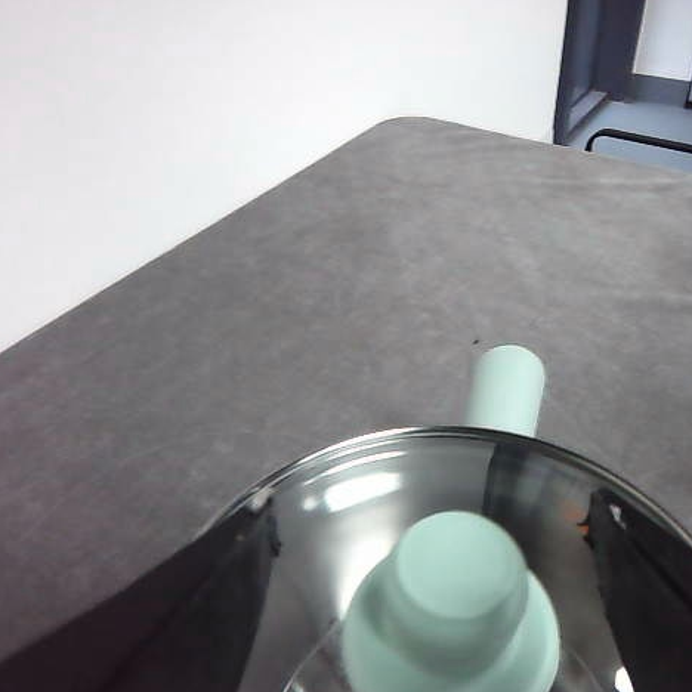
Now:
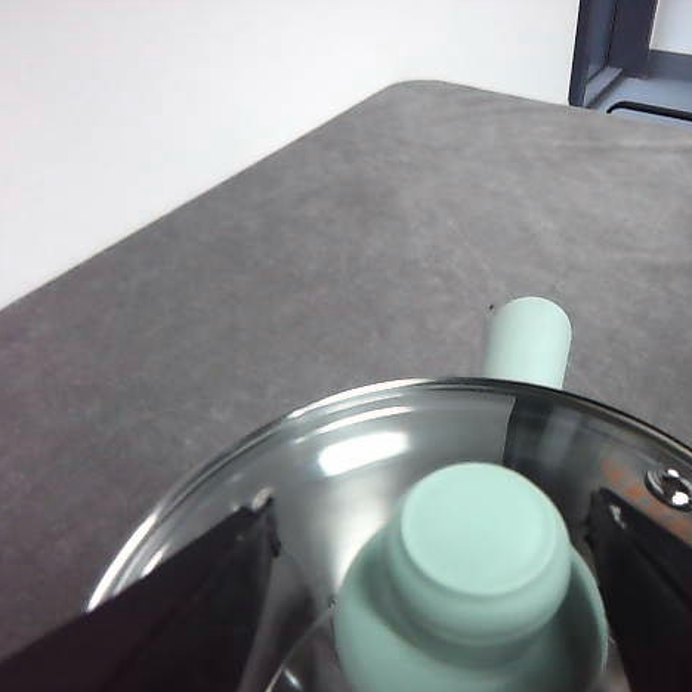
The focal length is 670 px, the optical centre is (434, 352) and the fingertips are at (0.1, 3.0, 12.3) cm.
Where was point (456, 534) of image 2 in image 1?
[442, 571]
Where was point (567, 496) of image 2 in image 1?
[536, 531]
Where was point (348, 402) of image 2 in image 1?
[350, 450]
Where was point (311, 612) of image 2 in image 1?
[315, 633]
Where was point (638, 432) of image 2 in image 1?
[598, 476]
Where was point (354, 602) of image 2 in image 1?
[355, 625]
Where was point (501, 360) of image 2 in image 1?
[483, 406]
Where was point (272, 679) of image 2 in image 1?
[283, 691]
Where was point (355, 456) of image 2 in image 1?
[356, 494]
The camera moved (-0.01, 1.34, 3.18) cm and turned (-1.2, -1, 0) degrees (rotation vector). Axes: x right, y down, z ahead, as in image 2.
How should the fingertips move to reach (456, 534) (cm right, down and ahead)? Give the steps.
Match in image 1: (442, 571)
Lens distortion: small
With the camera's turn undone = (442, 571) rotated by (1.2, 1, 0) degrees = (454, 556)
Shift in y = 556 − 534 = 22 px
Pixels from centre = 556 − 352 = 204 px
Depth = (focal length × move down − pixels from centre × move ahead) ÷ shift = (670 × 1.34 − 204 × 3.18) ÷ 22 = (897.8 − 648.72) ÷ 22 = 249.08 ÷ 22 = 11.3 cm
Right of the camera = (x − centre x) × depth ÷ focal length = (456 − 434) × 11.3 ÷ 670 = 0.4 cm
Down from the camera = (y − centre y) × depth ÷ focal length = (534 − 352) × 11.3 ÷ 670 = 3.1 cm
Offset = (right, down, depth) − fingertips = (0.4, 3.1, 11.3) − (0.1, 3.0, 12.3) = (0.3, 0.1, -1.0) cm
Would closing now pinch that exact spot? yes
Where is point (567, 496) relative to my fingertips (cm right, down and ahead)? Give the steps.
Match in image 1: (536, 531)
Lens distortion: small
With the camera's turn undone = (536, 531) rotated by (1.2, 1, 0) degrees = (547, 517)
Shift in y = 517 − 496 = 21 px
Pixels from centre = 517 − 352 = 165 px
Depth = (focal length × move down − pixels from centre × move ahead) ÷ shift = (670 × 1.34 − 165 × 3.18) ÷ 21 = (897.8 − 524.7) ÷ 21 = 373.1 ÷ 21 = 17.8 cm
Right of the camera = (x − centre x) × depth ÷ focal length = (567 − 434) × 17.8 ÷ 670 = 3.5 cm
Down from the camera = (y − centre y) × depth ÷ focal length = (496 − 352) × 17.8 ÷ 670 = 3.8 cm
Offset = (right, down, depth) − fingertips = (3.5, 3.8, 17.8) − (0.1, 3.0, 12.3) = (3.4, 0.8, 5.5) cm
Would closing now pinch that exact spot? no
